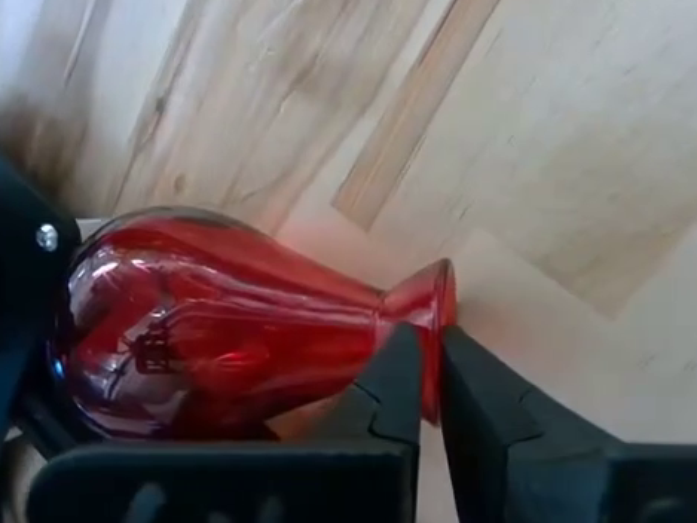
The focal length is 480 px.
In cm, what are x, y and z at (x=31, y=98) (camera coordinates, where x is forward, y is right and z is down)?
(21.9, -13.6, -7.0)

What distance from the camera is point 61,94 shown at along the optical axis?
210 mm

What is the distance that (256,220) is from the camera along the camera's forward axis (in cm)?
17.6

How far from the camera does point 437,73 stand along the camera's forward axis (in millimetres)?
141

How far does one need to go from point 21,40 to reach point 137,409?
17.6 cm

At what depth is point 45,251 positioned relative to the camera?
0.612ft

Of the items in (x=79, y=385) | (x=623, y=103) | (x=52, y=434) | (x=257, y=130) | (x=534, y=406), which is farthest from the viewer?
(x=52, y=434)

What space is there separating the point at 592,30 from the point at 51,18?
0.209 metres

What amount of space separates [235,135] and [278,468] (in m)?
0.156

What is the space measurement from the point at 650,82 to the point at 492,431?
0.346ft

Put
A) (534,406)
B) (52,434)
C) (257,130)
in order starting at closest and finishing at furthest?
(534,406) < (257,130) < (52,434)

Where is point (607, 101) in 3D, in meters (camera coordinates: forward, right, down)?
(0.122, 0.069, -0.043)

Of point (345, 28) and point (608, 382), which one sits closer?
point (608, 382)

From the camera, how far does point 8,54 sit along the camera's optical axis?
8.73 inches

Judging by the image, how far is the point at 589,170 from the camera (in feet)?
0.413

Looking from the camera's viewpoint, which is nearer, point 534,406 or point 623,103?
point 534,406

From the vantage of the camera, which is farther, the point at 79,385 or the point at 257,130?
the point at 257,130

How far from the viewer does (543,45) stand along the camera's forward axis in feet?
0.417

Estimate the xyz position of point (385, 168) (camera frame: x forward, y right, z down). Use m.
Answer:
(0.152, 0.012, -0.029)

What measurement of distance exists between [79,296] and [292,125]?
83mm

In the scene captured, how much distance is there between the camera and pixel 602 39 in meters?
0.120

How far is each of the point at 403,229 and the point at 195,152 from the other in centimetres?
8.6

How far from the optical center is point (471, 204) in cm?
14.1
